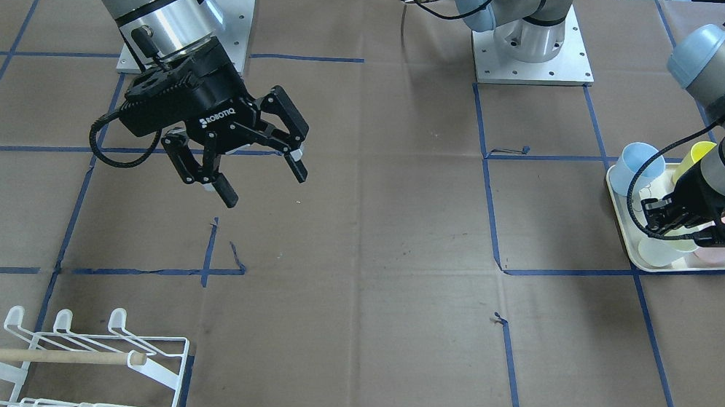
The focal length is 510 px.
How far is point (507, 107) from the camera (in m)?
1.047
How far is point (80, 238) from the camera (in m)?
0.863
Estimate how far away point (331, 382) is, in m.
0.766
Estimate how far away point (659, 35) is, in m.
1.176
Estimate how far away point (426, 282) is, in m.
0.849
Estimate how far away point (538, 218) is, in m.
0.920
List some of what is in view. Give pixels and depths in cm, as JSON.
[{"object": "white wire cup rack", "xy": [114, 379], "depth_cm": 74.7}]
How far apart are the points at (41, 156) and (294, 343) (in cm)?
60.2
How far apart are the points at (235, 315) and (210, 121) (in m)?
0.391
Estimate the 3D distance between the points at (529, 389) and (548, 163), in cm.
42.9
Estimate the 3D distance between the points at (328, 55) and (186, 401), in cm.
71.8
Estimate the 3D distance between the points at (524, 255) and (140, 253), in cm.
65.5
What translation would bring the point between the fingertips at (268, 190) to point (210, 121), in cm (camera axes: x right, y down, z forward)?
-4.7, -7.1, -4.9
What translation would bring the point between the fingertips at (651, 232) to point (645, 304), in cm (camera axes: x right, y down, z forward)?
-0.2, 12.2, 1.3
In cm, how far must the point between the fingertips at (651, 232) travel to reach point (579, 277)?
13.7
